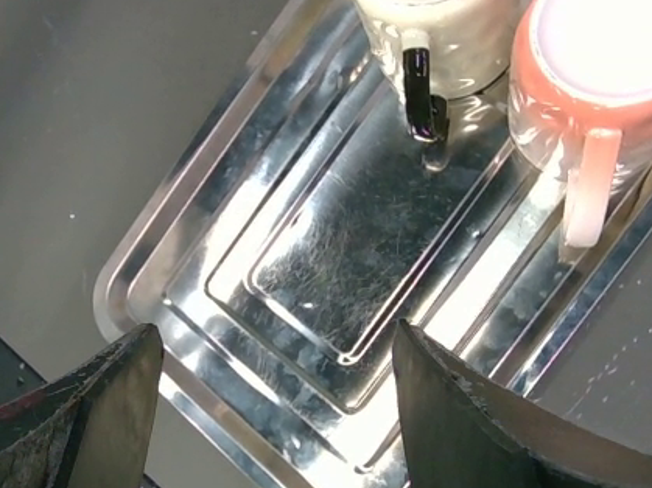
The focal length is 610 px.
Measuring distance in pixels from the image's bottom edge, which of the mug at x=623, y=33 or the handle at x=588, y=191 is farther? the mug
Suppose the handle and a cup placed at the exact middle of the image trade positions. Which way does the handle travel, left or right? left
If air were blown at the mug from the outside inward toward the photo's middle, which way would the mug be pushed, left or right? left
Suppose the planner mirrors the frame horizontally. Which side, left or right, holds the mug? left
To grab the handle, should the gripper head left or right in the camera's view? right
Cutting away the image from the bottom up, is the mug gone before the handle? no
